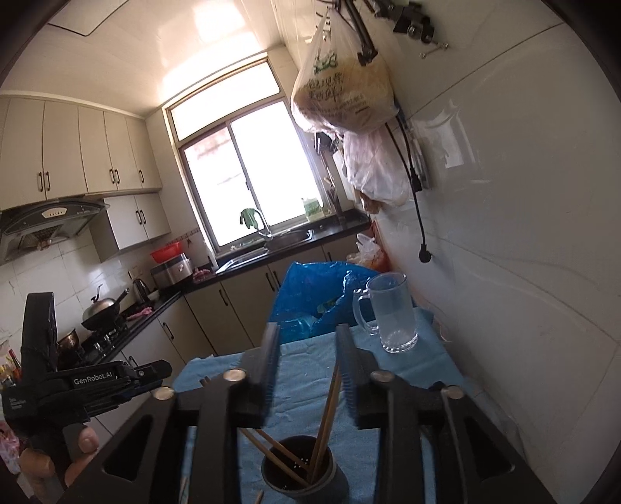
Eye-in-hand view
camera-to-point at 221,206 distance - 2.09 meters
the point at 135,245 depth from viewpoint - 1.57 meters
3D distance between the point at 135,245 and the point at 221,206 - 0.88 meters
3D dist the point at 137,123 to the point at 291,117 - 1.56 meters
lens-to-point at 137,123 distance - 1.58 meters
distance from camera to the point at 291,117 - 1.77 meters
